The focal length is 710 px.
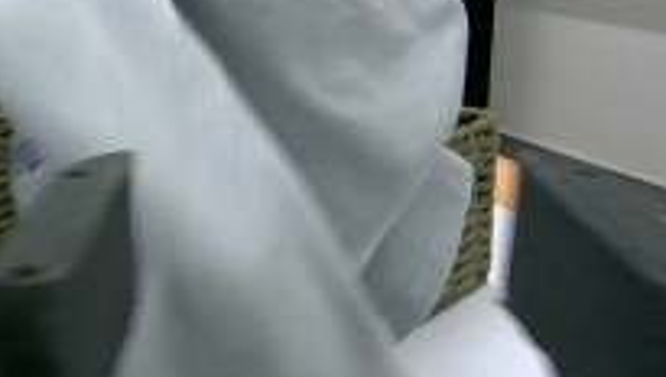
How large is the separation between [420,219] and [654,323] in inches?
9.07

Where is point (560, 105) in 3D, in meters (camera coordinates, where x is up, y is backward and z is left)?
(0.198, -1.718, -0.531)

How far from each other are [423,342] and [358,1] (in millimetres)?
249

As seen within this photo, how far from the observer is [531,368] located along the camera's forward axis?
1.326 feet

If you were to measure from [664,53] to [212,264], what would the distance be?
154.3cm

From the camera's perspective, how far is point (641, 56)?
5.041ft

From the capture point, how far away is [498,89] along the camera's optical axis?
1826 mm

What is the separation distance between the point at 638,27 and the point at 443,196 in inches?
54.67

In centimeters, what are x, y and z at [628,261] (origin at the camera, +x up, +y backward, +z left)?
(-0.8, -7.9, -3.1)

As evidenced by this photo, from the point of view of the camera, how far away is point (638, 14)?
1.514 m

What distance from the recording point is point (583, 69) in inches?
64.66

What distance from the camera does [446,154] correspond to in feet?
1.027

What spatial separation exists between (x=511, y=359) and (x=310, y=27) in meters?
0.258

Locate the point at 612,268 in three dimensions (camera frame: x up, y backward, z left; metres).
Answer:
(-0.009, -0.081, -0.030)

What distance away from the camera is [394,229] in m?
0.302

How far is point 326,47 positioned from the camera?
0.767 feet

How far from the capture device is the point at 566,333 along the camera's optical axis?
0.093 m
